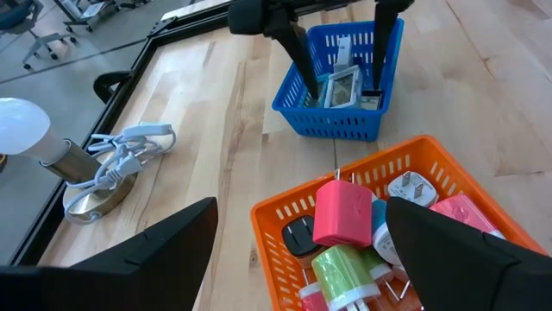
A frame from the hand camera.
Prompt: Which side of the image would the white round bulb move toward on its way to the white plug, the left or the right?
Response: Right

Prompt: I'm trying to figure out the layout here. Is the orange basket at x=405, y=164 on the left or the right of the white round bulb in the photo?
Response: Right

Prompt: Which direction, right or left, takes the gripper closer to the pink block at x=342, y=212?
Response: Right

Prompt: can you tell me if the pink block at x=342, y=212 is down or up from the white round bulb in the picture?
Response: Down

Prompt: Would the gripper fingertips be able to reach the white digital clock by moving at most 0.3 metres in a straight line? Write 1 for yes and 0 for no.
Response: 1

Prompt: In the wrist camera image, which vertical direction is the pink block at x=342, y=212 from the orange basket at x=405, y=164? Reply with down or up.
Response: Down

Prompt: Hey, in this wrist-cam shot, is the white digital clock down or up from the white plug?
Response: Up

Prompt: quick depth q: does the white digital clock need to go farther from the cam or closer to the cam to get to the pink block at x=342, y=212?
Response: Closer

